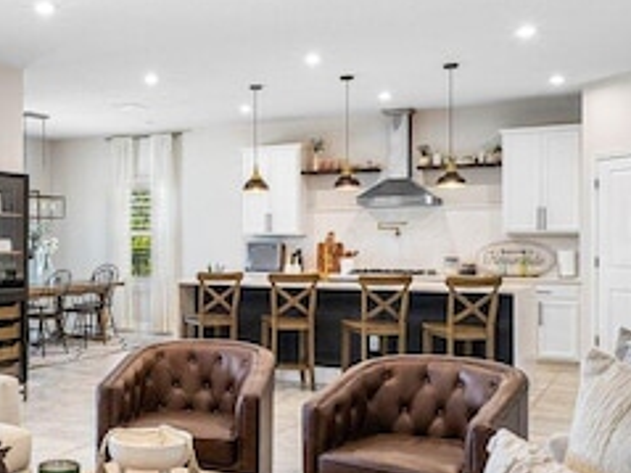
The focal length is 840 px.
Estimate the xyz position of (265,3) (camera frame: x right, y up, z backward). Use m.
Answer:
(-0.32, 1.39, -5.02)

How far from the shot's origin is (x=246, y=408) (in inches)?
141

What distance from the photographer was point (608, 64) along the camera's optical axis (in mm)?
7209

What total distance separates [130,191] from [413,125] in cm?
368

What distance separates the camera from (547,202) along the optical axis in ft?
29.0

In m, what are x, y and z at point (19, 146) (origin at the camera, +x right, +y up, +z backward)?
(-2.41, 0.74, -6.47)

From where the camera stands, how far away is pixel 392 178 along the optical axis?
895 centimetres

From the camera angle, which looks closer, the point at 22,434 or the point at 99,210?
the point at 22,434

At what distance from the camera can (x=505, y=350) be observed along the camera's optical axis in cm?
661

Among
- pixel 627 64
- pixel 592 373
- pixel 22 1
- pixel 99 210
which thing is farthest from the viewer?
pixel 99 210

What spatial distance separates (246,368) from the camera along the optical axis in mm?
3895

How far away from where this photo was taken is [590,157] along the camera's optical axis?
317 inches

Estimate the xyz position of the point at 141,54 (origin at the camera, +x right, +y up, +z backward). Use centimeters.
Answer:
(-134, 139, -621)

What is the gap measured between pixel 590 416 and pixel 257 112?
744 cm

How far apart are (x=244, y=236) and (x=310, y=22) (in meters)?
4.97

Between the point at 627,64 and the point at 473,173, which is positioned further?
the point at 473,173

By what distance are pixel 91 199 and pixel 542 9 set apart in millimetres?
7098

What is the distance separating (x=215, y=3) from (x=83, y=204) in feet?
21.9

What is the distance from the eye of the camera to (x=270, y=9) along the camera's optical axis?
5.14 metres

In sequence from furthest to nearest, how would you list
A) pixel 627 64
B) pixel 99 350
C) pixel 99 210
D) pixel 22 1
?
1. pixel 99 210
2. pixel 99 350
3. pixel 627 64
4. pixel 22 1

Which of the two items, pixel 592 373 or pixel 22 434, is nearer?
pixel 592 373

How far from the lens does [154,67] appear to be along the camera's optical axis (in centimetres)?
670

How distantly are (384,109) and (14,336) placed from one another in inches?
196
